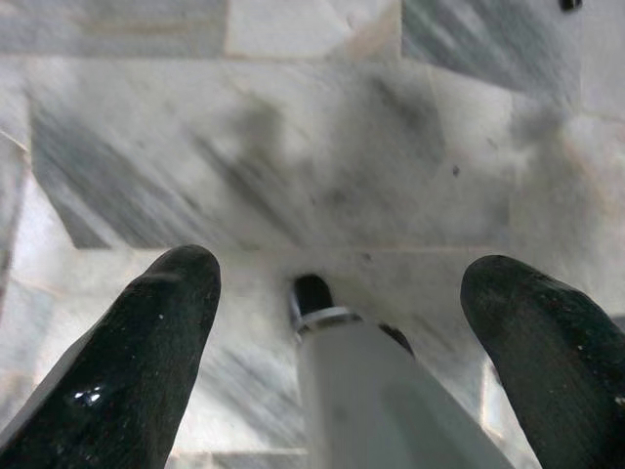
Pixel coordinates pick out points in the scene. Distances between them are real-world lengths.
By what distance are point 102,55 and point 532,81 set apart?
72.2cm

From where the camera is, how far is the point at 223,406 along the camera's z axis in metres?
0.622

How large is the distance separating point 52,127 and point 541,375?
30.08 inches

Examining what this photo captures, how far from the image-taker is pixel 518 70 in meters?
0.674

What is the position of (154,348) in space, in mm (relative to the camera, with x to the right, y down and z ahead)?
(-25, 18, 63)

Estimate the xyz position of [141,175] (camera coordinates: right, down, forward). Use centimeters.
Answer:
(-28.0, -9.1, 63.9)

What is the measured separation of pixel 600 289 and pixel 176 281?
770 millimetres

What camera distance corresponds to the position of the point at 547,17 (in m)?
0.683

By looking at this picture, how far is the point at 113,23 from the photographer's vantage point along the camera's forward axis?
2.143 ft

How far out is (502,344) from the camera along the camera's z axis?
0.084m

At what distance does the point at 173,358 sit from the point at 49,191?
700mm

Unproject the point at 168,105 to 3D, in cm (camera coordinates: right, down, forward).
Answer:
(-23.8, -20.7, 64.6)

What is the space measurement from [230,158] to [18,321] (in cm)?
42.5

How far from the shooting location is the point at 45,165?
639 millimetres

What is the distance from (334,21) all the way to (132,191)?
435 millimetres

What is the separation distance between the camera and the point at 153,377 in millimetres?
63

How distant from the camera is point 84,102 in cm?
64.5

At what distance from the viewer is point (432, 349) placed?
25.03 inches
